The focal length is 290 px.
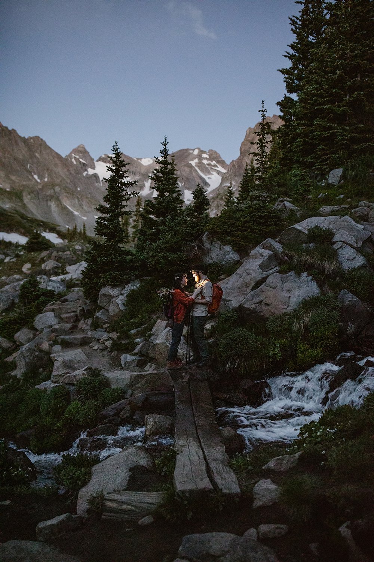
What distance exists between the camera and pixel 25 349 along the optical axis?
13.8m

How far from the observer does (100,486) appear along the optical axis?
5.59 metres

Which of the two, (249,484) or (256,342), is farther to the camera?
(256,342)

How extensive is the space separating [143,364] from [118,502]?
7.24 metres

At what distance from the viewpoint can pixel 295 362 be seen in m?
9.38

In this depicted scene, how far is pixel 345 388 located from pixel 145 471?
17.6 feet

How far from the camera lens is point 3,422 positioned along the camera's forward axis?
9.99 metres

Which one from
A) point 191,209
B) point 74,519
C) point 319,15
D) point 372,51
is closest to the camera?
point 74,519

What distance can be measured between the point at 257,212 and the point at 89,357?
11.1 m

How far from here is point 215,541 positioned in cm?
353

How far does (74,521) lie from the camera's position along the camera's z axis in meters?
4.69

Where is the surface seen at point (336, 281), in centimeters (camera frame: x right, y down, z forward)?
(568, 4, 1116)

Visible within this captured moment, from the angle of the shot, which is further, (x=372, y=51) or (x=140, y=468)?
(x=372, y=51)

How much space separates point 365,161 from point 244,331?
15.8 meters

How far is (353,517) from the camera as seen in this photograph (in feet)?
10.7

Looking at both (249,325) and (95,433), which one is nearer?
(95,433)

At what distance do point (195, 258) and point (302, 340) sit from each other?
7841 mm

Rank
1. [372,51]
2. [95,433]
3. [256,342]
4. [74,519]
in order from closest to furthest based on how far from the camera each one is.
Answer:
1. [74,519]
2. [95,433]
3. [256,342]
4. [372,51]

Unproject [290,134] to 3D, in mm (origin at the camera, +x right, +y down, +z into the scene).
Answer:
(8429, -11947, 24016)

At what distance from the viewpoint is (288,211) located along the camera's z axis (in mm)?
16672

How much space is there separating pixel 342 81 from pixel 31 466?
2776 centimetres

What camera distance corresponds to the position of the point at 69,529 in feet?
15.0

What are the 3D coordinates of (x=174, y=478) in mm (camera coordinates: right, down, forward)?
(-202, 3279, 4879)
